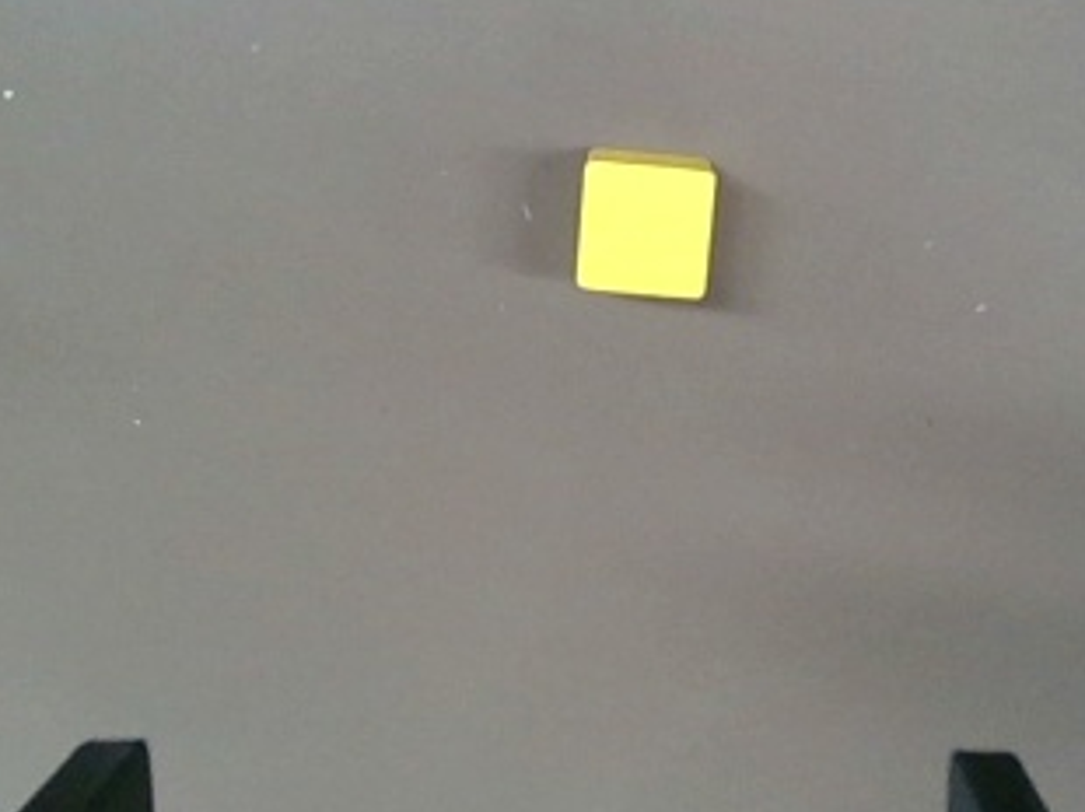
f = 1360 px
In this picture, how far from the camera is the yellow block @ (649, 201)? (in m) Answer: 0.528 metres
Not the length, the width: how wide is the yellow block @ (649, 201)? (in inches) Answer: 2.0 inches
